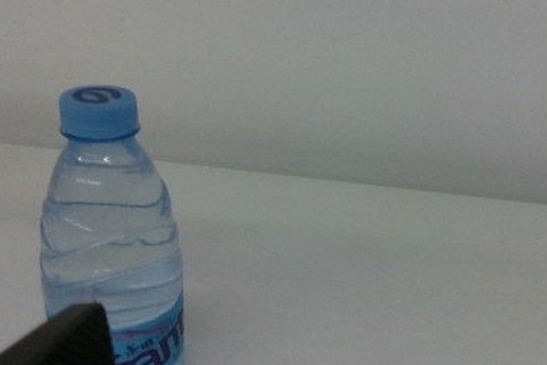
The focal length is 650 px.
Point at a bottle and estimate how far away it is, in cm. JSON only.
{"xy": [111, 266], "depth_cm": 29.2}
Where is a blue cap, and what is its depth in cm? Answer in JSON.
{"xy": [98, 116], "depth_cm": 26.9}
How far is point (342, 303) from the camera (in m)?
0.43
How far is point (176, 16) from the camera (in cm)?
59.5
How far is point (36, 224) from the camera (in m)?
0.48
